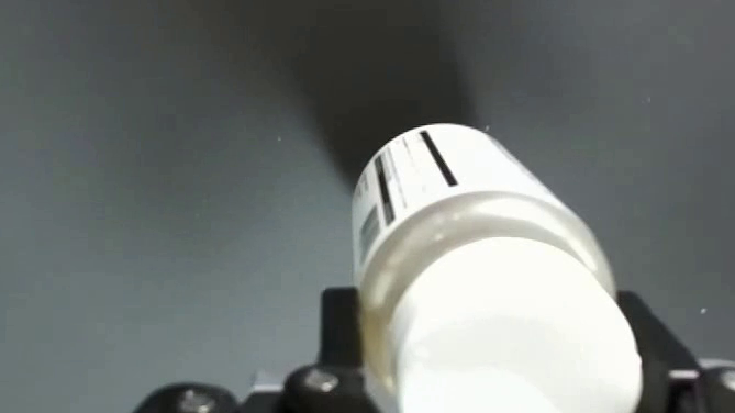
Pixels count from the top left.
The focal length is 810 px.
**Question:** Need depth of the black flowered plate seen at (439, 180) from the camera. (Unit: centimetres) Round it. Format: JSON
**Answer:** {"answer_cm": null}

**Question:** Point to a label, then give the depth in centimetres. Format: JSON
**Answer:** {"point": [415, 179], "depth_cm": 18}

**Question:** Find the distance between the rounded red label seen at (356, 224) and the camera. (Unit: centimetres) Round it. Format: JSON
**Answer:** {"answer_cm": null}

